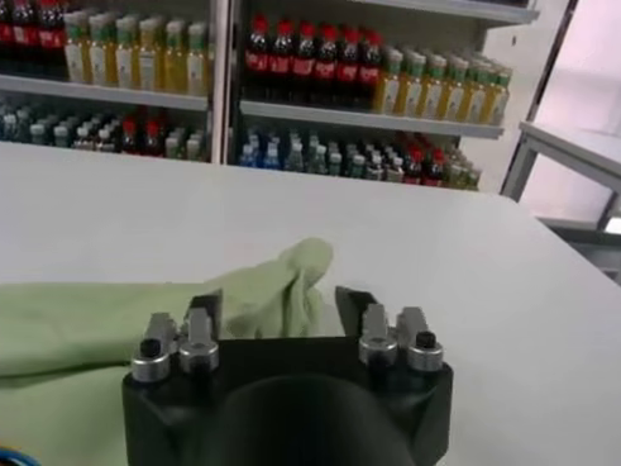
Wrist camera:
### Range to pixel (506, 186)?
roughly 1355 mm

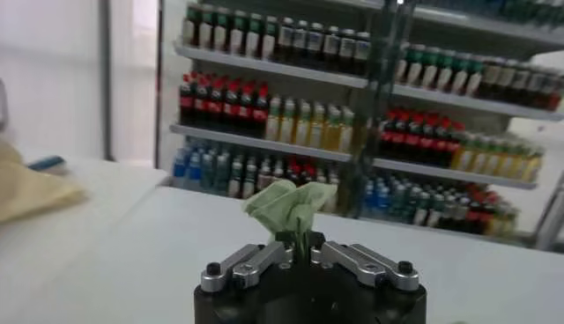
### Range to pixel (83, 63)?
roughly 1886 mm

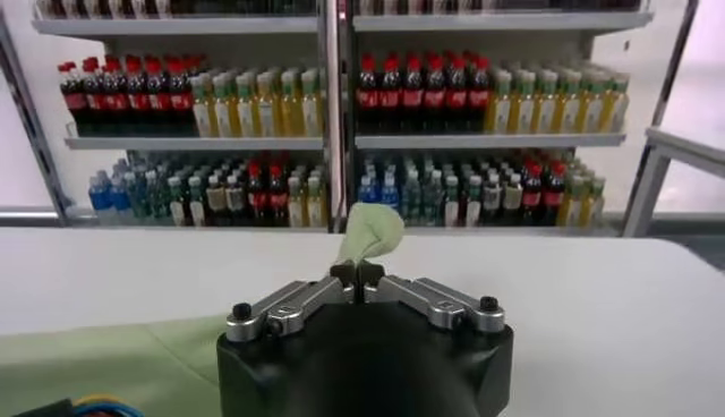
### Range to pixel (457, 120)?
roughly 1226 mm

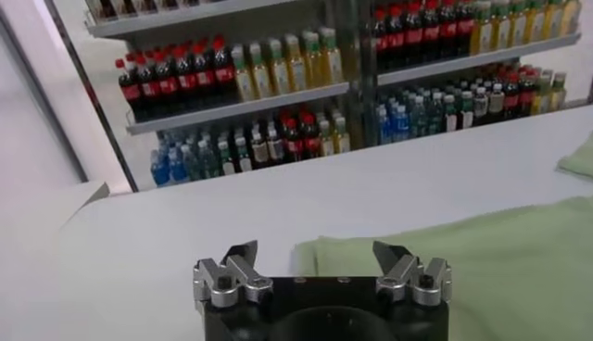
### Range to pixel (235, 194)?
roughly 408 mm

